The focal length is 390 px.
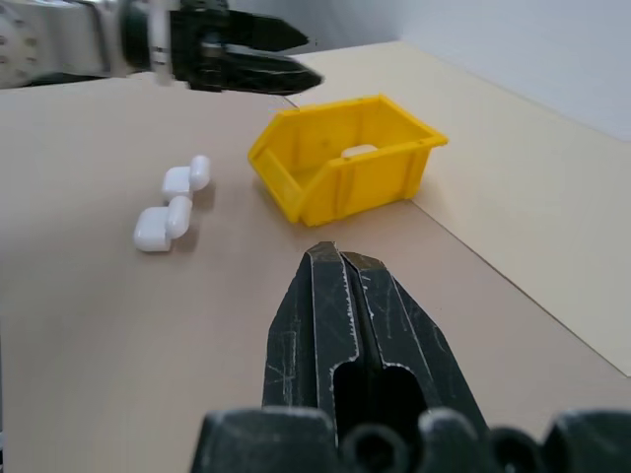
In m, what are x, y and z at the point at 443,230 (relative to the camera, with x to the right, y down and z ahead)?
(0.137, -0.005, 0.402)

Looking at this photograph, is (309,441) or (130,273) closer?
(309,441)

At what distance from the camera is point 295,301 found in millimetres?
70

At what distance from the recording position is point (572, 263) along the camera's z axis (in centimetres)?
37.4

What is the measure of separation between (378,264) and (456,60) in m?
0.751

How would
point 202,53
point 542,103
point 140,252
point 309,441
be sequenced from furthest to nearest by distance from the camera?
point 542,103 → point 140,252 → point 202,53 → point 309,441

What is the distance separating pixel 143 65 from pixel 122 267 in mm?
170

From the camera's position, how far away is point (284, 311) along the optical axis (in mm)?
69

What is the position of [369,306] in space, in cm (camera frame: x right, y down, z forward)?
(1.0, 1.2, 6.7)

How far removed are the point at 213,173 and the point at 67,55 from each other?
0.196 meters

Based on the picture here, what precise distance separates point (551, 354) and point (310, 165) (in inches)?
11.72

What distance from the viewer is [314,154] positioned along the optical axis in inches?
17.59

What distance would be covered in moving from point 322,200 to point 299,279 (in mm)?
291

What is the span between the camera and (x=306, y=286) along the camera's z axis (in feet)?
0.238

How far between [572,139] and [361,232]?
1.327 ft

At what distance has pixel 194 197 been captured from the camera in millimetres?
421

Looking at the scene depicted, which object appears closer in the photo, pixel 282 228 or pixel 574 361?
pixel 574 361

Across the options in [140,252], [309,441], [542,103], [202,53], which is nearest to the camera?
[309,441]

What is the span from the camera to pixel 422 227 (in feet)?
1.324

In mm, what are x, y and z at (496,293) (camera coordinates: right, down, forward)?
(164, 51, 343)

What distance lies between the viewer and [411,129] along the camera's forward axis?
414 mm

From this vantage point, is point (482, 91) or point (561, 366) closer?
point (561, 366)

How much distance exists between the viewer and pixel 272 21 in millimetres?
324
